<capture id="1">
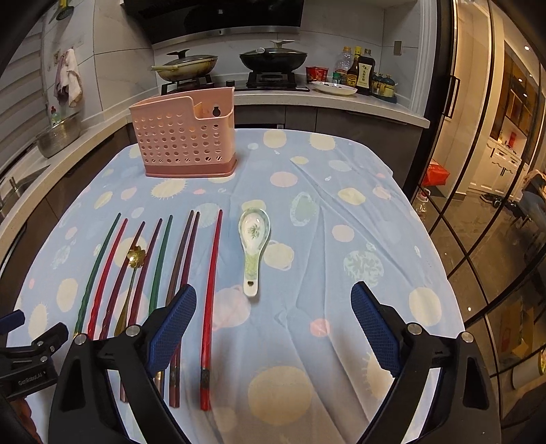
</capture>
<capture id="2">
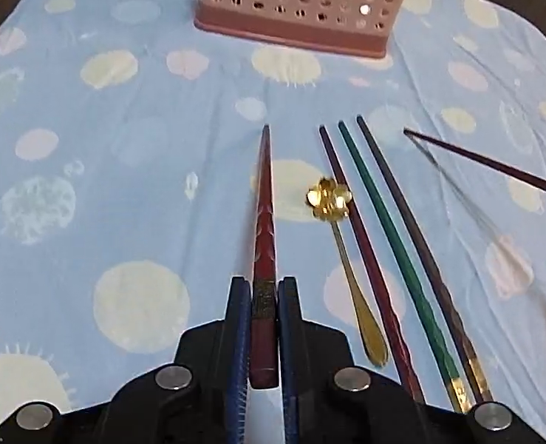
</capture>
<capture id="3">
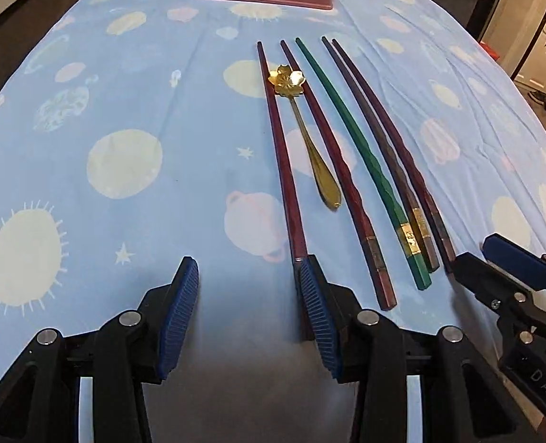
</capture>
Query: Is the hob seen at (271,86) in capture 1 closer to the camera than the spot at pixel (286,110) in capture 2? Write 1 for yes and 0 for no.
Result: 0
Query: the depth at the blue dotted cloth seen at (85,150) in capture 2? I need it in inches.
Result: ~10.7 inches
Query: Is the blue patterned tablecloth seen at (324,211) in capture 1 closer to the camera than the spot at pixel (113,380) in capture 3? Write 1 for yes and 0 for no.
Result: 0
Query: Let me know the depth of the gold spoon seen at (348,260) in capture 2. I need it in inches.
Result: ~10.3 inches
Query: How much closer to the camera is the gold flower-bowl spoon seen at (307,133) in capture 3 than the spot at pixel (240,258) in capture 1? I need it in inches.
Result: 1.8 inches
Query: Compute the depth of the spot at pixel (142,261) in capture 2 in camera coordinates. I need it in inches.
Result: ~9.3 inches
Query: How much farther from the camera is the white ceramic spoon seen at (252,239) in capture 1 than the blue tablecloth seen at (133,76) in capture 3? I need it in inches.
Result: 2.2 inches
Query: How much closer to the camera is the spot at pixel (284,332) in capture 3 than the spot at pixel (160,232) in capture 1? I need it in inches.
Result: 4.9 inches
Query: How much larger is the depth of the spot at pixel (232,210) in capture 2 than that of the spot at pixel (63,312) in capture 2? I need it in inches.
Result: ~2.3 inches
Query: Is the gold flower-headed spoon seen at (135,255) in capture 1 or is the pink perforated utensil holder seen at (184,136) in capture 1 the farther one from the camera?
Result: The pink perforated utensil holder
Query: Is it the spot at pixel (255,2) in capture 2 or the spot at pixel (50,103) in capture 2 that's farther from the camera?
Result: The spot at pixel (255,2) in capture 2
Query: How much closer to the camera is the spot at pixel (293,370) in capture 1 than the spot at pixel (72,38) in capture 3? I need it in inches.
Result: 2.5 inches
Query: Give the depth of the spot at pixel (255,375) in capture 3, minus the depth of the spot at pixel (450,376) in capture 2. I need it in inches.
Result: -4.1 inches
